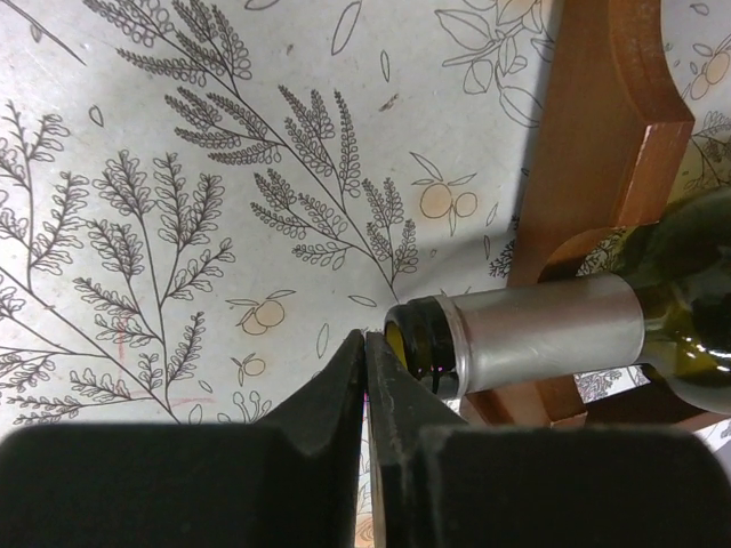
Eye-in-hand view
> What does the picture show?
A robot's gripper is near the open neck of a green glass bottle resting on a wooden holder, over a white surface printed with leaves and fruit.
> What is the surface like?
It is a whitish surface printed with leafy branches and small orange fruits.
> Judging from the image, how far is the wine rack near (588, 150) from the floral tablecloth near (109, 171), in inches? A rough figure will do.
About 5 inches.
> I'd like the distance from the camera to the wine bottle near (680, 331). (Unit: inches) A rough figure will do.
About 6 inches.
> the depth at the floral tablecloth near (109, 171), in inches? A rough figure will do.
About 4 inches.
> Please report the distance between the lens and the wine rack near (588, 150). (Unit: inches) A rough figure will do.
About 5 inches.
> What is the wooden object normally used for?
Holding a bottle
